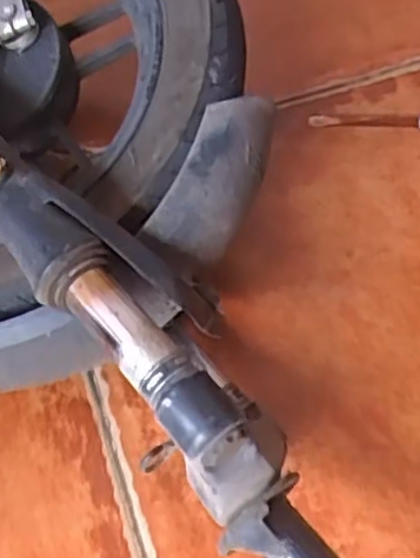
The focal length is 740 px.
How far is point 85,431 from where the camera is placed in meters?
0.503

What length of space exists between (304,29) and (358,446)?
1.251 feet

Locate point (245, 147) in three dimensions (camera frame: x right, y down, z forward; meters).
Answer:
(0.020, -0.077, 0.430)

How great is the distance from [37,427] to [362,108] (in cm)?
37.3

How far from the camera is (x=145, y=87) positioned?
1.511ft

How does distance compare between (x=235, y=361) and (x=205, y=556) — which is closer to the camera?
(x=205, y=556)

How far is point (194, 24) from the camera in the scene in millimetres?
456

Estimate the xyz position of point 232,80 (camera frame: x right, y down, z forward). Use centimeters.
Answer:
(1.4, -12.3, 45.5)

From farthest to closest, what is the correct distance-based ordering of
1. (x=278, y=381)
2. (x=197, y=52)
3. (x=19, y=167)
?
(x=278, y=381)
(x=197, y=52)
(x=19, y=167)

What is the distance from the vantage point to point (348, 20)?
2.251 feet

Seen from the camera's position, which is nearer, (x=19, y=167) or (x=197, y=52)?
(x=19, y=167)

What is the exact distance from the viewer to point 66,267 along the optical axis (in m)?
0.371

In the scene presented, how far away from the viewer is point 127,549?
0.466 metres

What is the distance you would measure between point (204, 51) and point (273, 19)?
10.05 inches

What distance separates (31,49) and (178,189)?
16.0 centimetres

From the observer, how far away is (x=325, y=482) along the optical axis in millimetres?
488

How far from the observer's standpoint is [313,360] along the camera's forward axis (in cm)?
52.9

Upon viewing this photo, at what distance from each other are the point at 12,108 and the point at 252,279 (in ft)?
0.700

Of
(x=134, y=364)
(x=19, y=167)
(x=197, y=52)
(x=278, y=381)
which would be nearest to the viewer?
(x=134, y=364)

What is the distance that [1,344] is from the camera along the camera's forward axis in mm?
415

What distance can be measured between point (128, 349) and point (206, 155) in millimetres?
124

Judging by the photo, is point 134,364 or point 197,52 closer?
point 134,364

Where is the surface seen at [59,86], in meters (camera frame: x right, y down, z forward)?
(-0.102, -0.132, 0.489)
